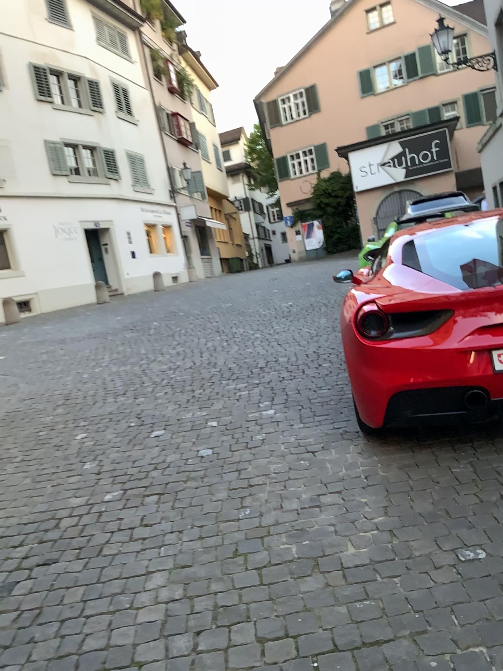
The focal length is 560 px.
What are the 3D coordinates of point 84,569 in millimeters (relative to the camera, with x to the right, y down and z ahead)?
(-753, 1089, 2531)

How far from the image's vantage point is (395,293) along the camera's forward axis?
3078 mm

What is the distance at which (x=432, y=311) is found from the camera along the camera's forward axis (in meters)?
2.87

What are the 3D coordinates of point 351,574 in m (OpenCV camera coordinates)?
(0.39, 0.95, 2.16)

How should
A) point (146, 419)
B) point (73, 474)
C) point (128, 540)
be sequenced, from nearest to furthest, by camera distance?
point (128, 540) → point (73, 474) → point (146, 419)

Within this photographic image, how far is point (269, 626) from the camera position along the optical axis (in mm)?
1968

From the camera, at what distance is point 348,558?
2260 millimetres

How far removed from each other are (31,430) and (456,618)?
13.0 ft

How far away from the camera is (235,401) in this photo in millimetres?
4738

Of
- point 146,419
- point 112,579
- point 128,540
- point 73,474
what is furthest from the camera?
point 146,419

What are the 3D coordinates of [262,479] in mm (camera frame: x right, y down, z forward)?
(66, 850, 3139)

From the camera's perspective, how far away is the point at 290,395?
459 cm

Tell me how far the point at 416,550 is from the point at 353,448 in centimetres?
112

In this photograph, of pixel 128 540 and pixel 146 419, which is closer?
pixel 128 540

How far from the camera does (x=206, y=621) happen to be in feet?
6.72

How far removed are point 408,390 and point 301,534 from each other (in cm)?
91

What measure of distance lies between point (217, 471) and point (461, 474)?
138 cm

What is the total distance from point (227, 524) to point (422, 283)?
5.72 ft

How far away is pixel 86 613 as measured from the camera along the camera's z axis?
221cm

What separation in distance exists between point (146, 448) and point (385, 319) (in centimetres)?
197

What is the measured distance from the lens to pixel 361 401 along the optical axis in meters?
3.09

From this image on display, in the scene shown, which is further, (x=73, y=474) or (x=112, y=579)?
(x=73, y=474)
